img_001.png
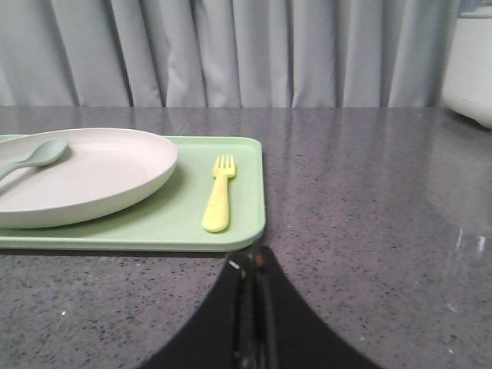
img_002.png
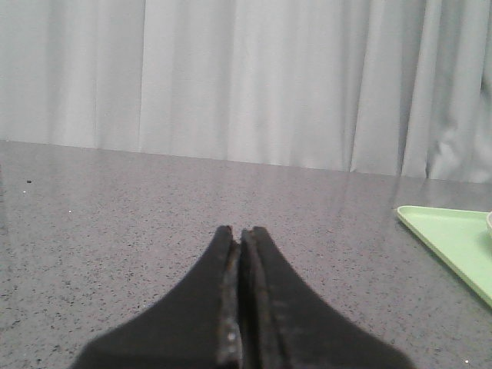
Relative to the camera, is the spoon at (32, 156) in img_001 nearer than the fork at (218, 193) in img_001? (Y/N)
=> N
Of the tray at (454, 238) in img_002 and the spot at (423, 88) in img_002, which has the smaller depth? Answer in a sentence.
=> The closer one is the tray at (454, 238) in img_002.
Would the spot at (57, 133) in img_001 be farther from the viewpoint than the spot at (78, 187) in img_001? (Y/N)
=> Y
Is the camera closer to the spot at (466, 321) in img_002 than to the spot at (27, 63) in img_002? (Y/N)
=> Y
